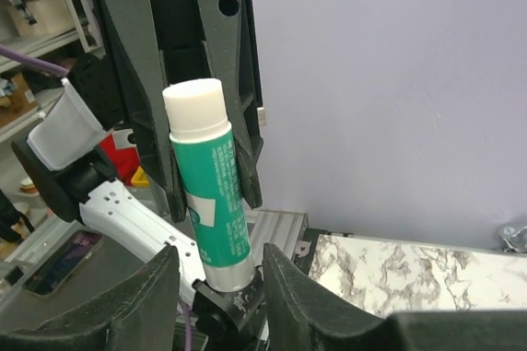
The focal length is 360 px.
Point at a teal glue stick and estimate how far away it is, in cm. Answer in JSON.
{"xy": [202, 140], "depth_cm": 10.3}
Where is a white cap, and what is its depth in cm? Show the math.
Location: (193, 101)
Endpoints: (190, 80), (202, 140)
Size in the image = √((202 − 190)² + (140 − 80)²) = 61 px
Physical size ≈ 1.8 cm
Depth = focal length × physical size / size in the image = 360 × 1.8 / 61 = 10.6 cm
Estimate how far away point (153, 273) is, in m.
0.11
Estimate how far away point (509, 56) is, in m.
0.44
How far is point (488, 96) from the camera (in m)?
0.47
